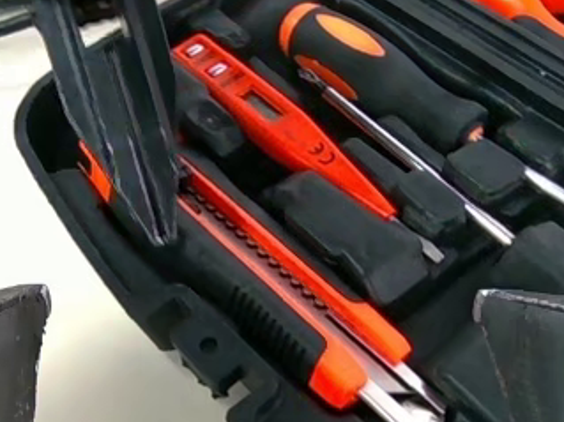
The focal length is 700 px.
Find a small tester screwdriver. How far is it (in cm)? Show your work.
Location: (269, 122)
Endpoints: (269, 155), (304, 113)
Size in pixels = √((304 - 269)² + (155 - 113)²) = 55 px
Real size ≈ 1.8 cm
Depth = focal length · real size / size in pixels = 700 · 1.8 / 55 = 22.9 cm
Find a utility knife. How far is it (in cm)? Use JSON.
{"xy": [287, 292], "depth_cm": 18.8}
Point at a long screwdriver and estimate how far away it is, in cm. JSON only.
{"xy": [403, 89], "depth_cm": 22.6}
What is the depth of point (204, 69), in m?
0.241
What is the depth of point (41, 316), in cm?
10.2
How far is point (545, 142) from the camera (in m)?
0.209
